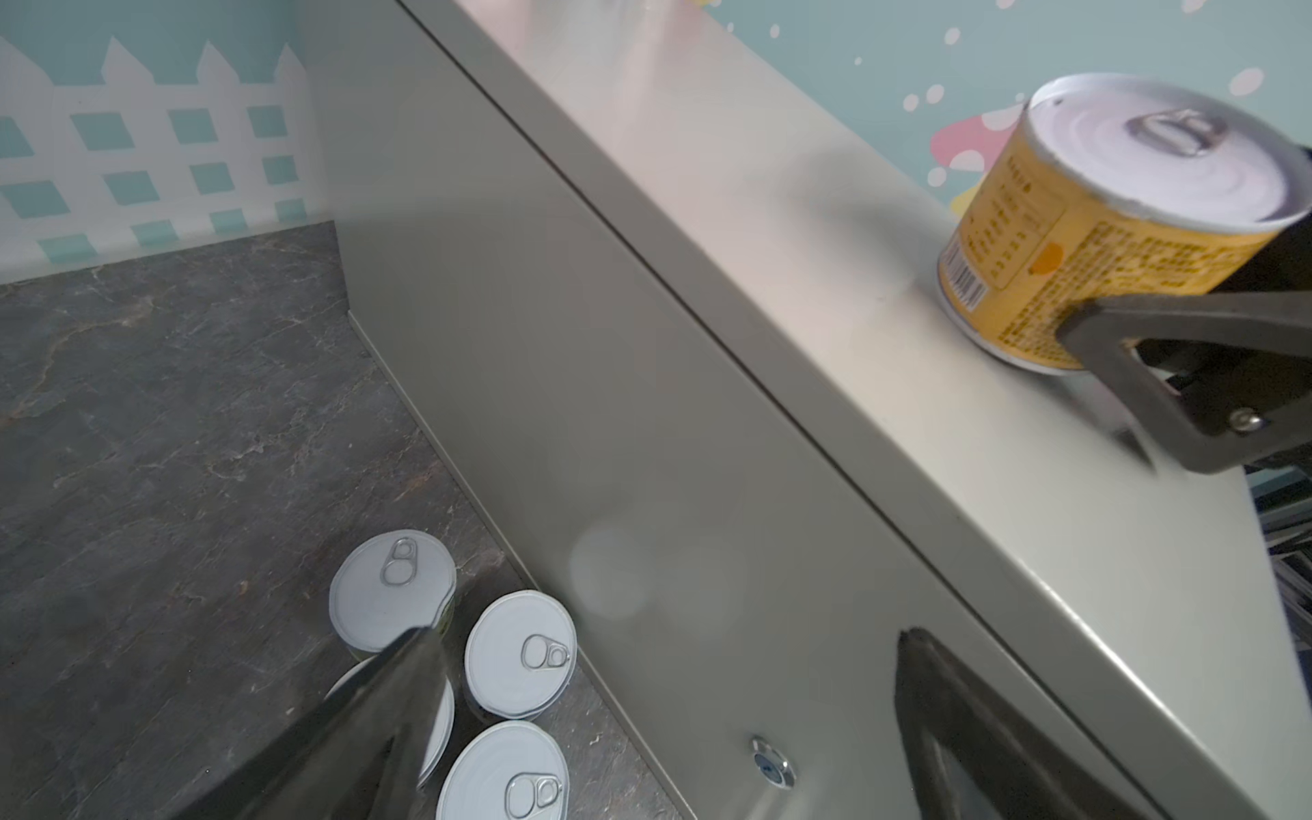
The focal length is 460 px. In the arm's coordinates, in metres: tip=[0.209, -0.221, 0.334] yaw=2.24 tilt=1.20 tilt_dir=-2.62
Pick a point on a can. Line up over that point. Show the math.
Can: at (1108, 235)
Going straight down, the gripper lands at: (511, 766)
Gap right in the image ≈ 0.107 m
Gap up in the image ≈ 0.091 m
Image right, in the arm's axes = (cos(yaw), sin(yaw)) = (cos(2.24), sin(2.24)) = (-0.620, 0.784)
Image up, in the arm's axes = (-sin(yaw), cos(yaw)) = (-0.784, -0.620)
Move = gap right * image right + gap up * image up = 0.107 * (-0.620, 0.784) + 0.091 * (-0.784, -0.620) = (-0.138, 0.027) m
Goal = tip + move = (0.209, -0.221) + (-0.138, 0.027) = (0.071, -0.194) m
Distance to move = sqrt((-0.138)^2 + 0.027^2) = 0.141 m
Lined up to begin with (within 0.02 m)? 0.141 >= 0.02, so no
